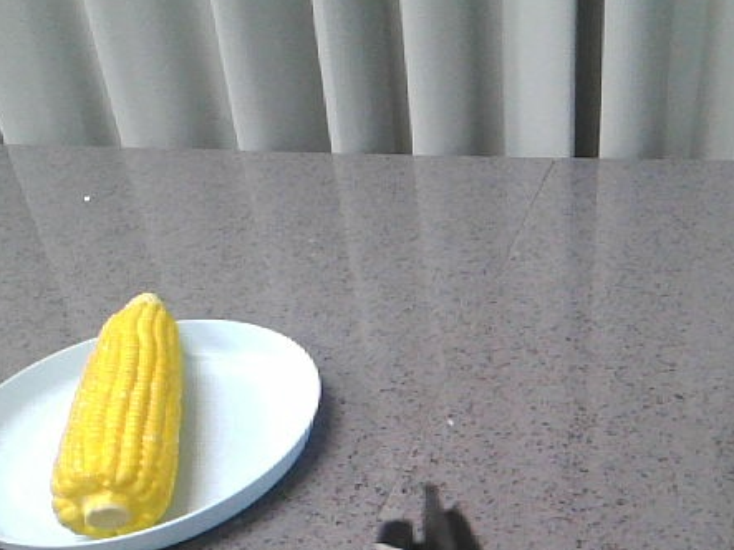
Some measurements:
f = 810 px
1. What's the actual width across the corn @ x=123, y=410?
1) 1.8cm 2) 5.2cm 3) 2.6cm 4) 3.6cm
2)
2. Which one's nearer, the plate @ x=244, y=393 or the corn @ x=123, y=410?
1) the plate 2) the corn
2)
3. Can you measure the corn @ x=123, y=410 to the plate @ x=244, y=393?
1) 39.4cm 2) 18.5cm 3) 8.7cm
3)
